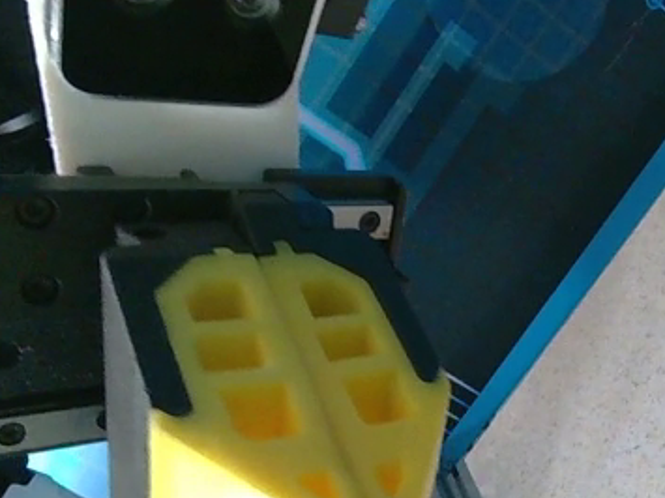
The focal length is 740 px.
- depth from camera for point <613, 190>
Tell me briefly.
- The depth of point <613, 190> is 74.8 centimeters.
- depth from camera for point <510, 328>
Tell me briefly.
- The depth of point <510, 328> is 77.3 centimeters.
- depth from camera for point <401, 420>
Tell me briefly.
- The depth of point <401, 420> is 11.9 centimeters.
- depth from camera for point <656, 105>
Tell me briefly.
- The depth of point <656, 105> is 73.2 centimeters.
- depth from camera for point <169, 15>
Tell me briefly.
- The depth of point <169, 15> is 13.5 centimeters.
